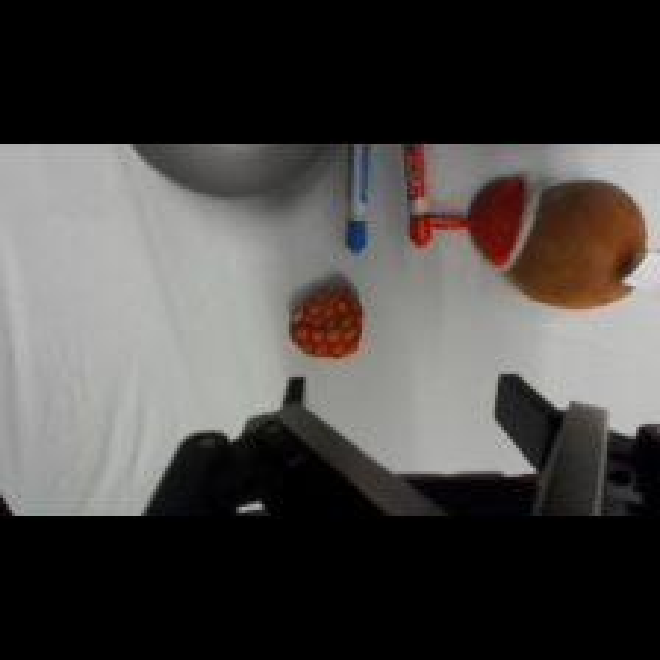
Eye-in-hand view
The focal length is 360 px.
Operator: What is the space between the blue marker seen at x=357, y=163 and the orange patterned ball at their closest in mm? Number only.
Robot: 32
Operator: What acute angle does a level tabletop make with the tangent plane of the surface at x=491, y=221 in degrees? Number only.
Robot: 64
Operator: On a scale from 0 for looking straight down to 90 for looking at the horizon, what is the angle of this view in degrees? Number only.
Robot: 20
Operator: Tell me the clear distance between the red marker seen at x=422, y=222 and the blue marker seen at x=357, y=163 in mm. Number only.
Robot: 27
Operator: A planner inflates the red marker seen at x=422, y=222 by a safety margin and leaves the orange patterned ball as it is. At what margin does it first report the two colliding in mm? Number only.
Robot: 69
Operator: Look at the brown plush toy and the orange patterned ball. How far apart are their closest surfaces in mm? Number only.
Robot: 114
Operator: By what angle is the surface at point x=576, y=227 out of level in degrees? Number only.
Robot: 28
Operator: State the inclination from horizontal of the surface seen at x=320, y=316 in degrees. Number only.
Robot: 35
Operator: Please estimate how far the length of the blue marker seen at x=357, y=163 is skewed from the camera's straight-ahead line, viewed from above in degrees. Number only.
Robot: 2
